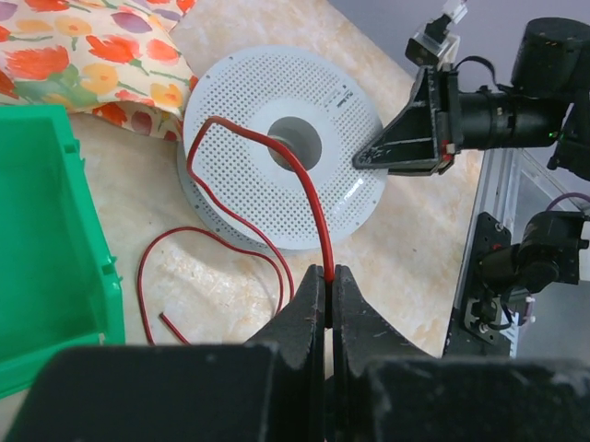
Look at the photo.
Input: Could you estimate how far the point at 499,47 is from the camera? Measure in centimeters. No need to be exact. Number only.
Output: 61
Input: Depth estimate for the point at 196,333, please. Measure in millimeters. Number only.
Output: 362
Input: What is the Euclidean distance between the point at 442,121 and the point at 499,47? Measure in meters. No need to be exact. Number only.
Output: 0.36
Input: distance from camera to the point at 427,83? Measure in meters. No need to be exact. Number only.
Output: 0.38
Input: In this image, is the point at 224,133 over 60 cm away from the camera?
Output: Nope.
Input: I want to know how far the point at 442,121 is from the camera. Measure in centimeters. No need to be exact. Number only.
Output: 37
